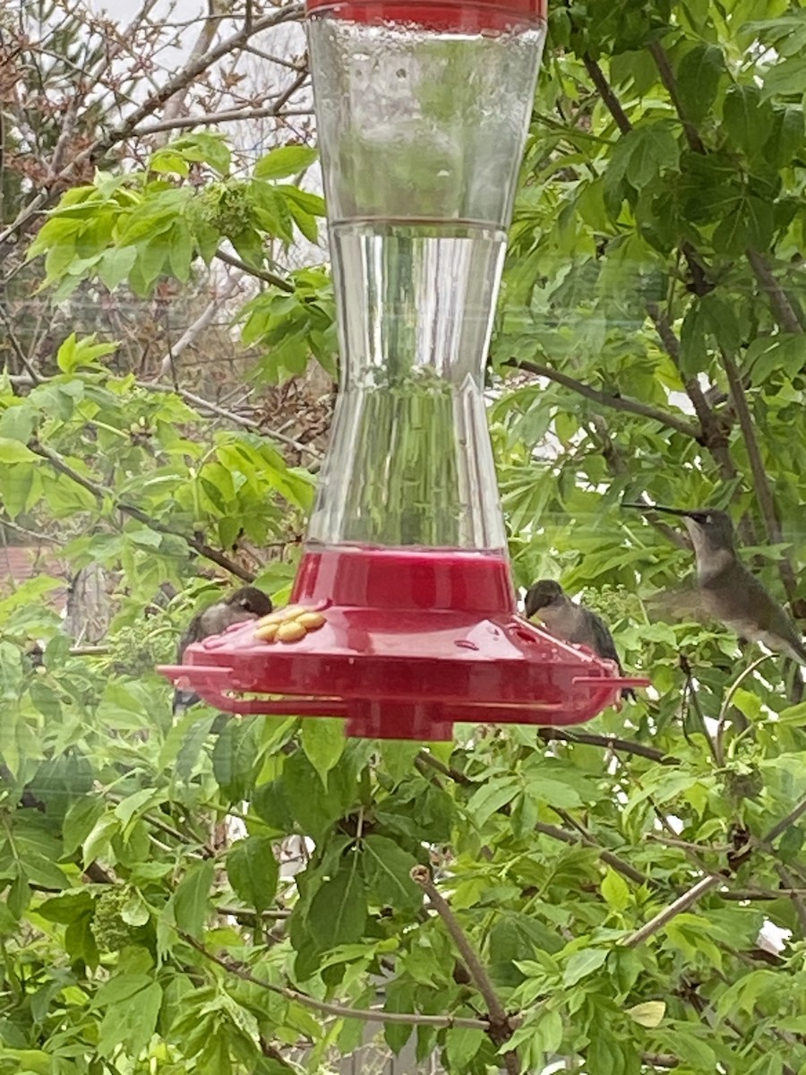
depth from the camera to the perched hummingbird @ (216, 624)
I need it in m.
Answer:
That's 0.933 metres.
